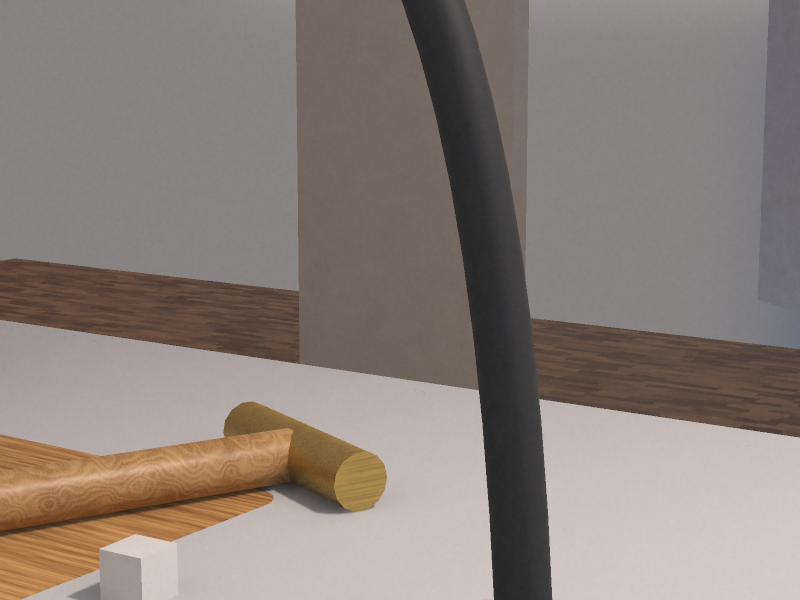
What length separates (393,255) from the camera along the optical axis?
3.263 metres

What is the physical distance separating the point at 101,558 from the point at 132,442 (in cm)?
22.8

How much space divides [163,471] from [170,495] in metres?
0.012

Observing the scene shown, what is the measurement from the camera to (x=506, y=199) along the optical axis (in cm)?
35.0

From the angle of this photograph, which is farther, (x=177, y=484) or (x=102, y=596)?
(x=177, y=484)

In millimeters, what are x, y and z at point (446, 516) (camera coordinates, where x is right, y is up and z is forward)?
(20, -94, 685)

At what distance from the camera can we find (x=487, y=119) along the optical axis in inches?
13.72

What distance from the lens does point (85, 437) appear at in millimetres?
816

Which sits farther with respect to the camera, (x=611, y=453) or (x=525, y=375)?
(x=611, y=453)

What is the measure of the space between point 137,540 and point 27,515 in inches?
3.43

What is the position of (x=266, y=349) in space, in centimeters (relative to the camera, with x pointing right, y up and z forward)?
(-42.8, -15.9, 506.2)

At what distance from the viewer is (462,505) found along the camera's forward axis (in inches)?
27.59

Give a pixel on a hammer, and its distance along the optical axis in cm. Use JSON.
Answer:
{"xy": [196, 472], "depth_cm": 69.5}

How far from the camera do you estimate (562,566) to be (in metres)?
0.622

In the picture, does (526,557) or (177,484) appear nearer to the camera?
(526,557)

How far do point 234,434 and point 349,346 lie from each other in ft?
8.516

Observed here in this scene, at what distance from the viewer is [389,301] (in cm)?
328.5

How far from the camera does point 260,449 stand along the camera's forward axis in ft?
2.340
